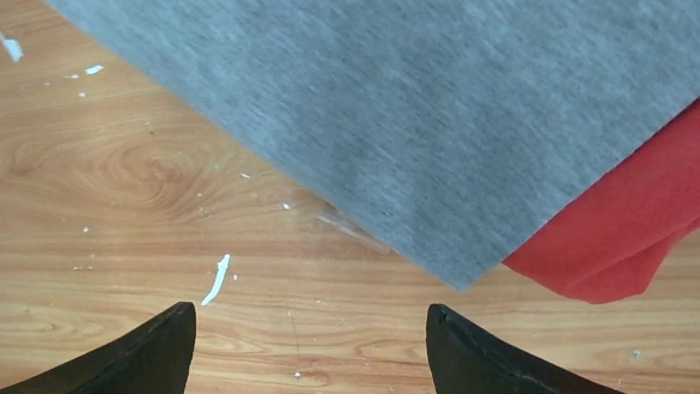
How far sideways must you move the gripper to be aligned with the cloth at <600, 253>? Roughly is fine.
right by 0.10 m
Ignoring left-right and up-down, how far ahead of the fingers along the approach axis is the cloth at <600, 253>? Roughly is fine.
0.01 m
